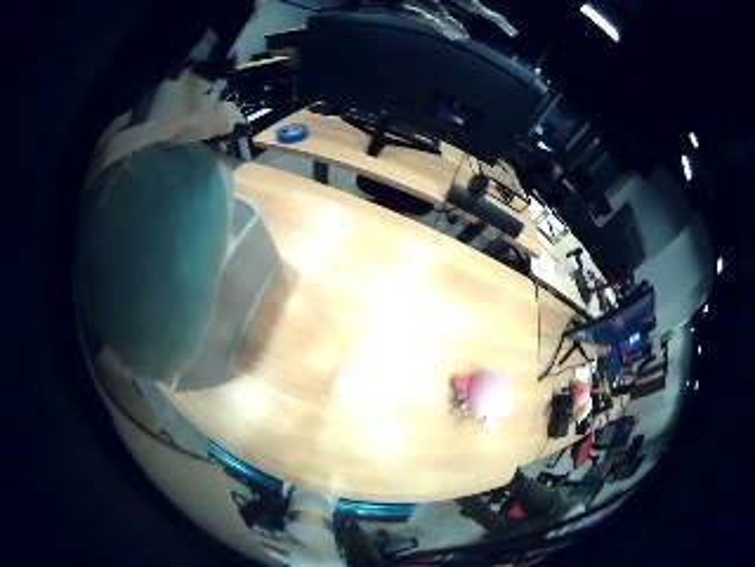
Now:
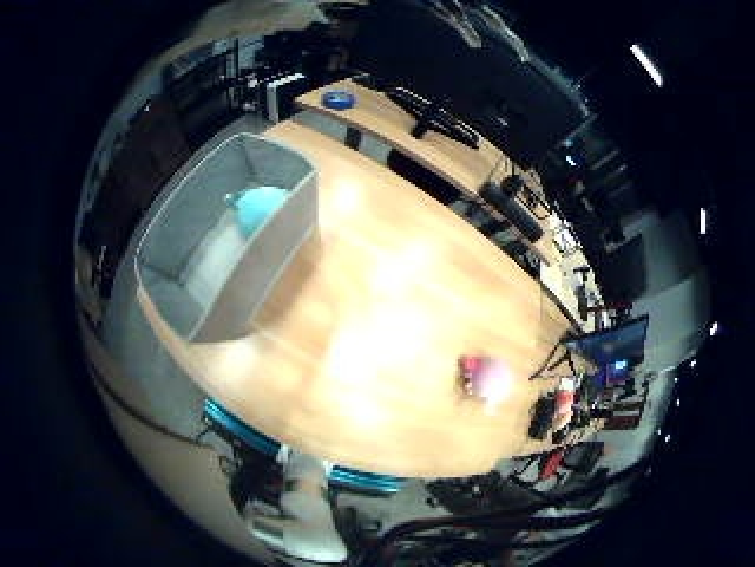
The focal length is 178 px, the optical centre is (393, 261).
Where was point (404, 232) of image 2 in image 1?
[372, 257]
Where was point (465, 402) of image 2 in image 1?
[466, 422]
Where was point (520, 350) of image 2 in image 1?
[522, 355]
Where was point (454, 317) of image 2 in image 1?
[439, 337]
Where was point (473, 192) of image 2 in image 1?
[439, 199]
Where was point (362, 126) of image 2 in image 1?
[319, 155]
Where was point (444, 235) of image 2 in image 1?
[416, 250]
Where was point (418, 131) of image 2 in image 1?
[374, 148]
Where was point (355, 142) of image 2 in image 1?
[320, 175]
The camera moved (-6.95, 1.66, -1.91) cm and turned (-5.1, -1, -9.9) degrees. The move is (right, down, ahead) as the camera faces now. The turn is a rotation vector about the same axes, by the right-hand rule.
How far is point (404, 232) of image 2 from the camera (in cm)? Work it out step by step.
Match in image 1: (372, 257)
Lens distortion: small
With the camera's turn undone = (372, 257) rotated by (5.1, 1, 9.9) degrees = (377, 238)
Parallax in x = 377 − 404 = -27 px
Pixels from centre = 377 − 393 = -16 px
Depth = (focal length × move right − pixels from centre × move ahead) / parallax = (178 × (-6.95) − (-16) × (-1.91)) / (-27) = (-1237.1 − 30.56) / (-27) = -1267.66 / (-27) = 47.0 cm
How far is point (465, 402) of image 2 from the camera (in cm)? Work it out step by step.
Match in image 1: (466, 422)
Lens distortion: too large to triangulate
Depth ≈ 36.5 cm
